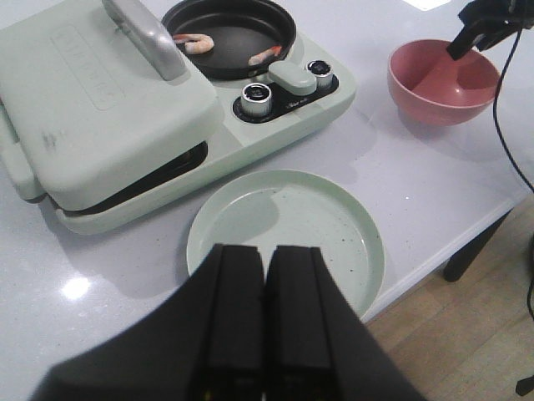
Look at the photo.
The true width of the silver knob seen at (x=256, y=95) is 3.1cm.
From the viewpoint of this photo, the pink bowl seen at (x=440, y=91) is 54.3cm away.
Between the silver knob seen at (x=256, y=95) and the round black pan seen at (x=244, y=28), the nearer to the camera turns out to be the silver knob.
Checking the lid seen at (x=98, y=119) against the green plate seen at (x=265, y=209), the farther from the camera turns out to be the green plate.
